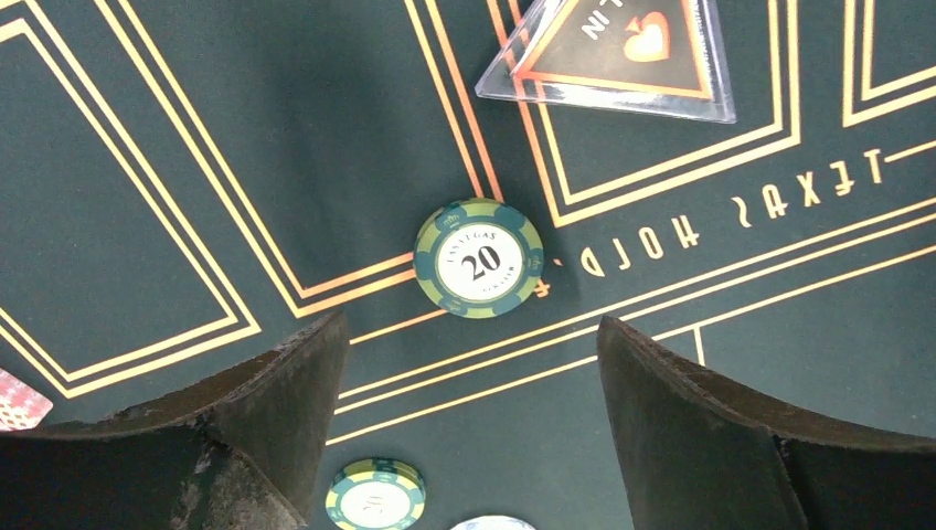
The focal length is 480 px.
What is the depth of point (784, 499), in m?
0.062
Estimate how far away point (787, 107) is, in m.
0.139
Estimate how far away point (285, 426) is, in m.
0.097
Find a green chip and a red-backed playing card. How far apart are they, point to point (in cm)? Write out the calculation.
Green chip: pixel (479, 245), depth ≈ 14.6 cm
Red-backed playing card: pixel (24, 403), depth ≈ 16.3 cm
Gap in the image plane ≈ 16.6 cm
Depth gap = 16.3 − 14.6 = 1.7 cm
Total distance = √(gap in the image plane² + depth gap²) = √(16.6² + 1.7²) = 16.7 cm
